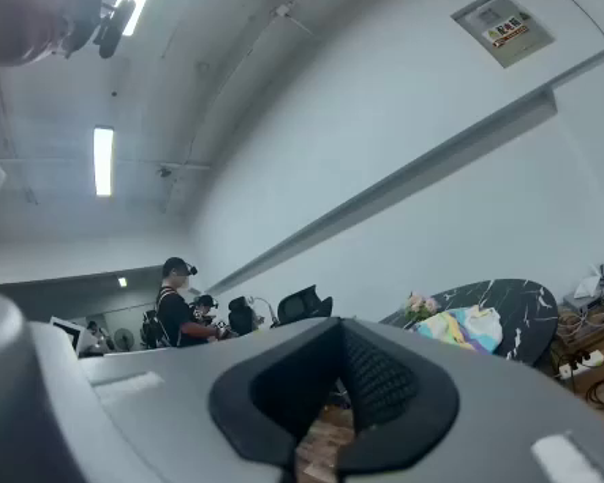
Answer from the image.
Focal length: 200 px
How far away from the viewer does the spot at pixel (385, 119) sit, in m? I'd say 1.105 m.
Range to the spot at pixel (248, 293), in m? Roughly 2.851 m from the viewpoint.
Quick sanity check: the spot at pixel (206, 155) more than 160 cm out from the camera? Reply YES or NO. YES
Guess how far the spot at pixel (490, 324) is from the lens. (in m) Around 0.409 m.
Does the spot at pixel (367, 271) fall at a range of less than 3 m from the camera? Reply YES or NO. YES
